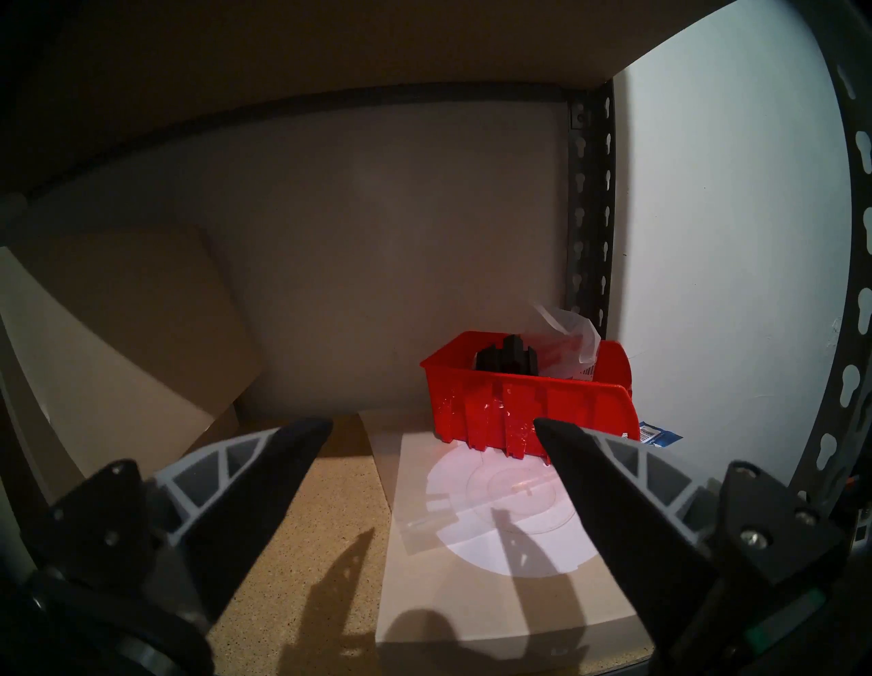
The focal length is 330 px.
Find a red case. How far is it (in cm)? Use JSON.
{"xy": [482, 409], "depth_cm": 25.2}
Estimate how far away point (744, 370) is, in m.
0.454
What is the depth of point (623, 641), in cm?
13.6
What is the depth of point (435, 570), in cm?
17.0
